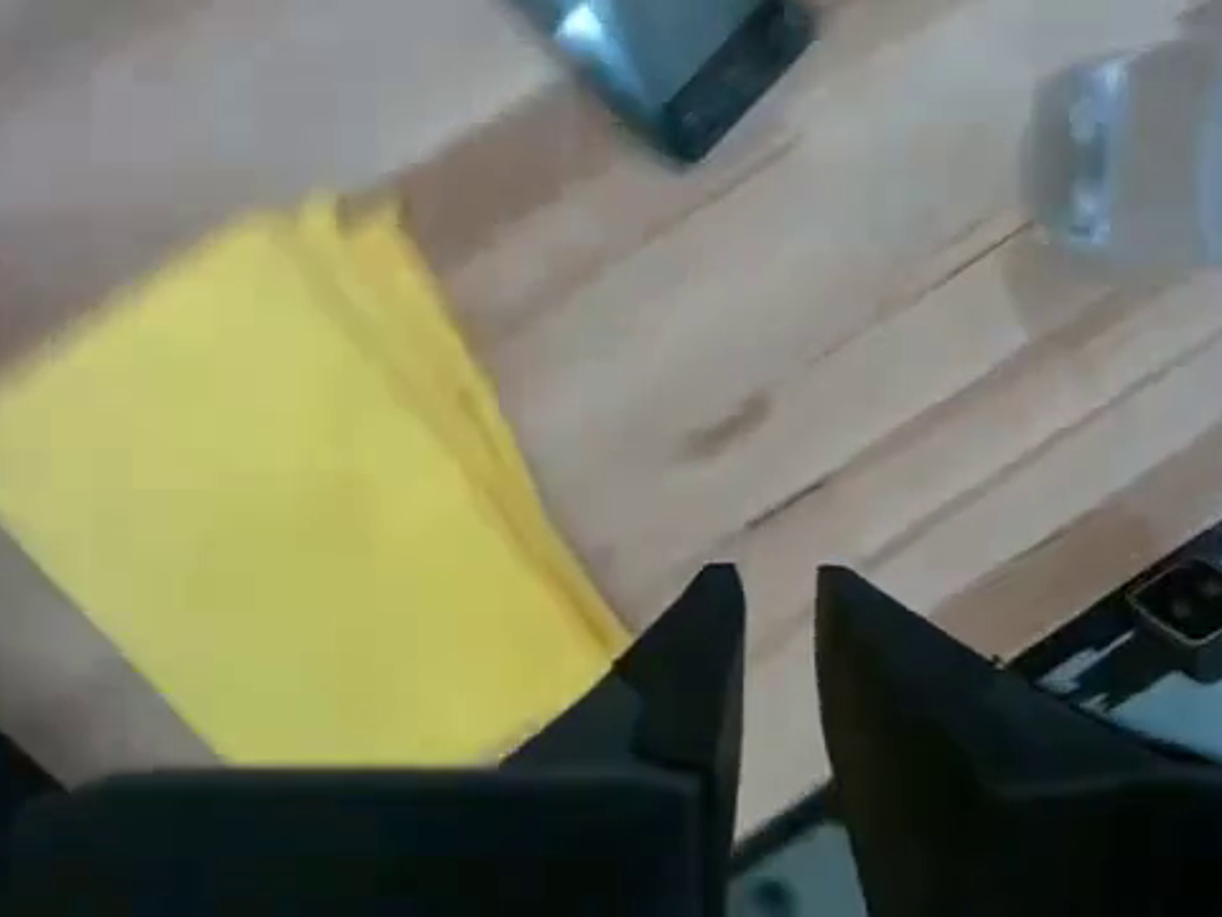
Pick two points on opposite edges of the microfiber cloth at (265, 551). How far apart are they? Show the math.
Actual span ≈ 15.9 cm
Opposite edges: (117, 644), (497, 406)
Apparent span = sqrt((497 - 117)^2 + (644 - 406)^2) = 448 px
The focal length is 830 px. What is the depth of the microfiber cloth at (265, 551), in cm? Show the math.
Distance = focal length * actual span / apparent span = 830 * 15.9 / 448 = 29.5 cm
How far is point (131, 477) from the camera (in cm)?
27.6
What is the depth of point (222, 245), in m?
0.263
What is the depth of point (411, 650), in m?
0.322
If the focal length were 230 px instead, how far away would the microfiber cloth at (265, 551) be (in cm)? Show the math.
Distance = focal length * actual span / apparent span = 230 * 15.9 / 448 = 8.2 cm
